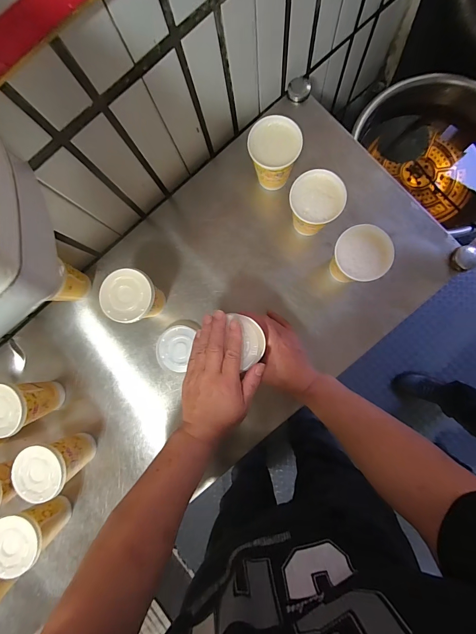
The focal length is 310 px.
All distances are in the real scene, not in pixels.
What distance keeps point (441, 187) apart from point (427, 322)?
2.118ft

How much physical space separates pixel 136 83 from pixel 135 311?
0.284m

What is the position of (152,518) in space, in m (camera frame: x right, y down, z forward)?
(-0.092, 0.216, 0.343)

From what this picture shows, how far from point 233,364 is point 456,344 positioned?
45.43 inches

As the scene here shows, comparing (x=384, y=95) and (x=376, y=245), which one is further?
(x=384, y=95)

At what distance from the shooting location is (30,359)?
0.581 metres

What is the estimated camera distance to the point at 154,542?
1.104 ft

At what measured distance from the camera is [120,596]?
302 millimetres

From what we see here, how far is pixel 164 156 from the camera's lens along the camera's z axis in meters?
0.498

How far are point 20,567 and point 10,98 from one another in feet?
1.869

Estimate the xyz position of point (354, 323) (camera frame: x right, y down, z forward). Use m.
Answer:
(0.194, 0.010, 0.522)

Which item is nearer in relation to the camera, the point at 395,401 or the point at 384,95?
the point at 384,95

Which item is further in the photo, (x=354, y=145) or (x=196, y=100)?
(x=354, y=145)

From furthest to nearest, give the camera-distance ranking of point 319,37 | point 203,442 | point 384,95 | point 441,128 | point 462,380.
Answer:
point 462,380 → point 441,128 → point 384,95 → point 319,37 → point 203,442

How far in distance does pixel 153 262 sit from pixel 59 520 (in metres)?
0.443

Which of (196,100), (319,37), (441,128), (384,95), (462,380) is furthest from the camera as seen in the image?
(462,380)

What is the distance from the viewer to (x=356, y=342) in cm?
51.8

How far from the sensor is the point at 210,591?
0.313m

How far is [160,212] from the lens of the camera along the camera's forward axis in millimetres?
581

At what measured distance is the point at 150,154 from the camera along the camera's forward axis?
1.563 ft

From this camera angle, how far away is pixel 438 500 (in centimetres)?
32.9

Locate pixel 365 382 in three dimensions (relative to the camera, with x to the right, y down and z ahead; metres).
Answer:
(0.490, 0.252, 1.221)

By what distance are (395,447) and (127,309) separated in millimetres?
389
